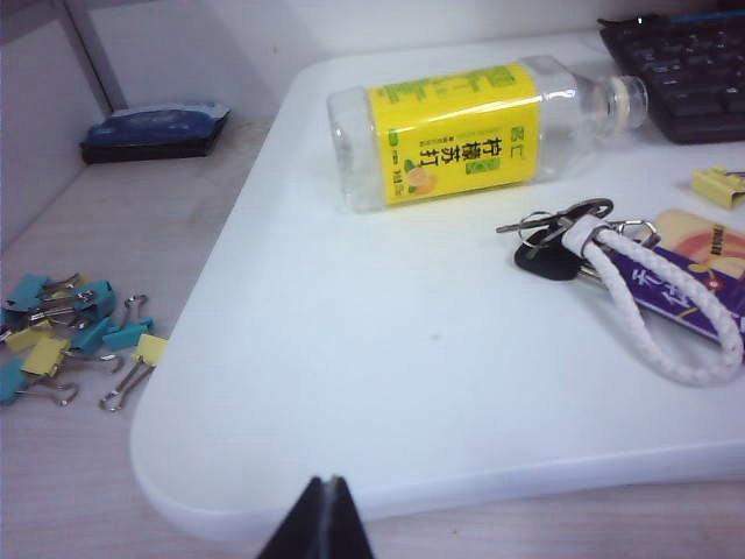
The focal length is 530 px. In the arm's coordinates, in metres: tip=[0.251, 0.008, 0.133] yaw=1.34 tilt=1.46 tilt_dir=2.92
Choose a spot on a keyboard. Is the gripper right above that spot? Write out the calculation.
Keyboard: pixel (689, 57)
Going straight down, the gripper lands: below the picture
Gap right in the picture ≈ 0.207 m
Gap up in the picture ≈ 0.315 m
Picture right, in the arm's axes = (cos(yaw), sin(yaw)) = (cos(1.34), sin(1.34)) = (0.229, 0.973)
Picture up, in the arm's axes = (-sin(yaw), cos(yaw)) = (-0.973, 0.229)
Move = gap right × picture right + gap up × picture up = 0.207 × (0.229, 0.973) + 0.315 × (-0.973, 0.229) = (-0.259, 0.274) m
Target = tip + move = (0.251, 0.008) + (-0.259, 0.274) = (-0.008, 0.282) m
Length of the move = √((-0.259)² + 0.274²) = 0.377 m
Lined up (within 0.02 m)? 0.377 ≥ 0.02, so no
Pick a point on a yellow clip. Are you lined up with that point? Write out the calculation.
Yellow clip: pixel (719, 185)
Going straight down, the gripper lands: below the picture
Gap right in the picture ≈ 0.171 m
Gap up in the picture ≈ 0.188 m
Picture right, in the arm's axes = (cos(yaw), sin(yaw)) = (cos(1.34), sin(1.34)) = (0.229, 0.973)
Picture up, in the arm's axes = (-sin(yaw), cos(yaw)) = (-0.973, 0.229)
Move = gap right × picture right + gap up × picture up = 0.171 × (0.229, 0.973) + 0.188 × (-0.973, 0.229) = (-0.144, 0.209) m
Target = tip + move = (0.251, 0.008) + (-0.144, 0.209) = (0.107, 0.217) m
Length of the move = √((-0.144)² + 0.209²) = 0.254 m
Lined up (within 0.02 m)? 0.254 ≥ 0.02, so no
